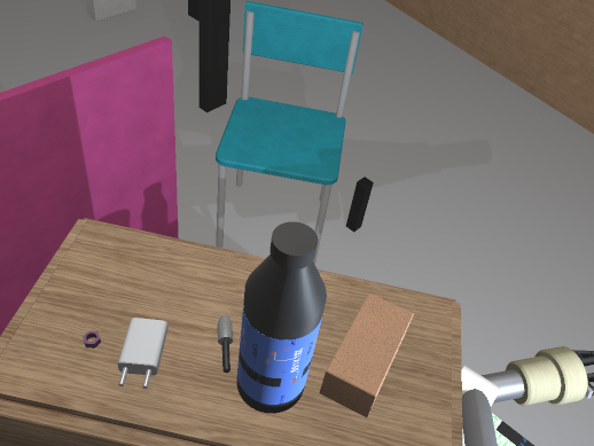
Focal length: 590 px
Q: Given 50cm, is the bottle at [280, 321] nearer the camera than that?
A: Yes.
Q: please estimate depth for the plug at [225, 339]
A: The depth at the plug at [225, 339] is 52cm.
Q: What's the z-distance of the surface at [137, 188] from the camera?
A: Along the camera's viewing axis, the surface at [137, 188] is 130cm out.
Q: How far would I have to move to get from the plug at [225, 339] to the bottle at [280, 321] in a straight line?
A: A straight line from the plug at [225, 339] to the bottle at [280, 321] would be 14cm long.
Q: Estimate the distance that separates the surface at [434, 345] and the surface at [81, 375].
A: In the real scene, the surface at [434, 345] and the surface at [81, 375] are separated by 31cm, point to point.
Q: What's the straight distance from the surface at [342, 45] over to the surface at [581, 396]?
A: The distance separating the surface at [342, 45] and the surface at [581, 396] is roughly 158cm.
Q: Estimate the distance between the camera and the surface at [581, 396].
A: Seen from the camera, the surface at [581, 396] lies at a depth of 84cm.
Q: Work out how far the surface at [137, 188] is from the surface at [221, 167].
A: From the surface at [137, 188] to the surface at [221, 167] it is 80cm.
